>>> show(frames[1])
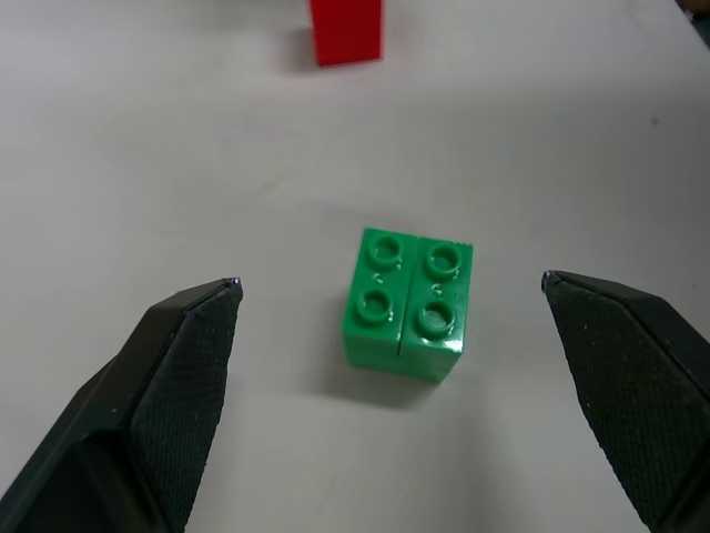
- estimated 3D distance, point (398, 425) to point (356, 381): 18 millimetres
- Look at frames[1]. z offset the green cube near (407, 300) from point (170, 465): 53 millimetres
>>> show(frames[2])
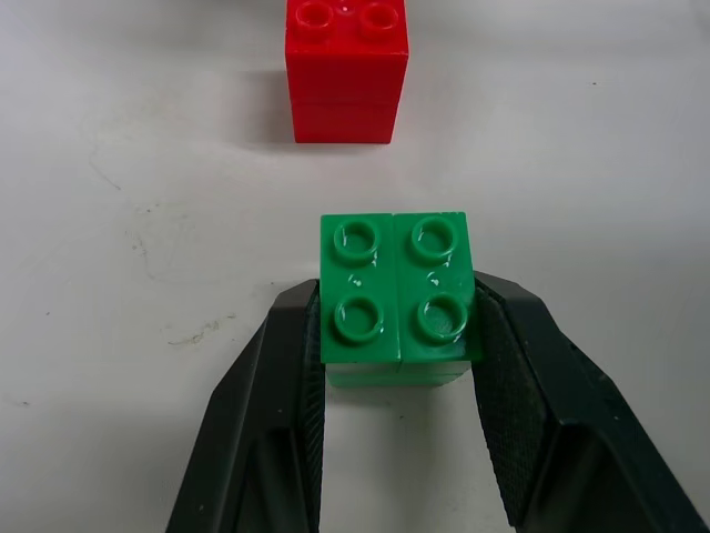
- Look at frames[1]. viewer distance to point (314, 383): 133 millimetres
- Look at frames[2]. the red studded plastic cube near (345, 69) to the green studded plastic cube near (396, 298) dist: 60 millimetres
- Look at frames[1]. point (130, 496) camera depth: 60 millimetres
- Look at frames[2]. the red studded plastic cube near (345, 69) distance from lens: 109 millimetres
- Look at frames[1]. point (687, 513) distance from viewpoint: 60 millimetres
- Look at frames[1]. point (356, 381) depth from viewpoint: 134 millimetres
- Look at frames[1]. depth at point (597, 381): 80 millimetres
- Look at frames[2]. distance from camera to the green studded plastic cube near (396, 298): 90 millimetres
